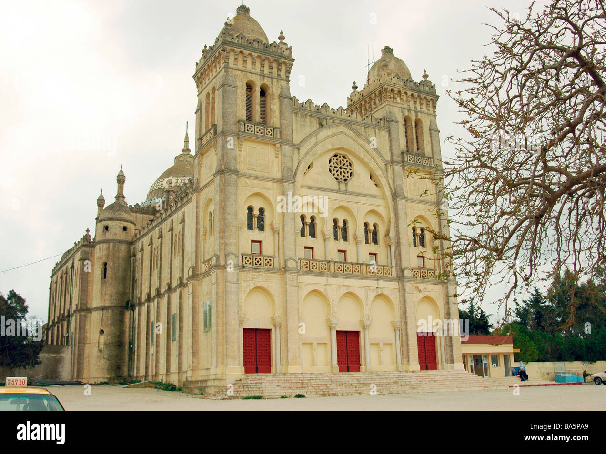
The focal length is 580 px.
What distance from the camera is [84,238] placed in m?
51.0

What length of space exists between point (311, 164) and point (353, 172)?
2970 millimetres

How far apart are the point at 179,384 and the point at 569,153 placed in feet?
89.9

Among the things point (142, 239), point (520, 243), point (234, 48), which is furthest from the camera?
point (142, 239)

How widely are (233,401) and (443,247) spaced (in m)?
18.0

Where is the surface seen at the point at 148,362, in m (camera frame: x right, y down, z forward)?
(-10.61, 9.33, 39.68)

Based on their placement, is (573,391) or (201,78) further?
(201,78)

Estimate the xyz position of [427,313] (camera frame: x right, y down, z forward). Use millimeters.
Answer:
(7633, 5327, 35319)

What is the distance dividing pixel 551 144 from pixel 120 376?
40882mm

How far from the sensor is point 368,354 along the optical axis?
1272 inches

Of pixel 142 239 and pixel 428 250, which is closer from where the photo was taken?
pixel 428 250

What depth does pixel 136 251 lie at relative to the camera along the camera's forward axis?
153 feet

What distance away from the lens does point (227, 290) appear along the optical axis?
28513 mm

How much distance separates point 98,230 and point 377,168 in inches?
1007

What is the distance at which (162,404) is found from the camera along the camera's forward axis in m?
21.3

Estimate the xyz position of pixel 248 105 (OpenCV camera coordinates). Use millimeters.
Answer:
(-3118, -6957, 32935)

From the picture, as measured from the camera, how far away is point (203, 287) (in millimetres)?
30714

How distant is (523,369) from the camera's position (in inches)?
1586

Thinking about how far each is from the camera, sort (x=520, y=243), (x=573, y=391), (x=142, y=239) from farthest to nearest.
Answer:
(x=142, y=239), (x=573, y=391), (x=520, y=243)

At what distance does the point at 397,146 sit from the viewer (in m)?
36.8

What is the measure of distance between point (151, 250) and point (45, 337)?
30857 millimetres

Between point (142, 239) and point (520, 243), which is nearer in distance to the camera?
point (520, 243)

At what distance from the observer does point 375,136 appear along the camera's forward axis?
120 feet
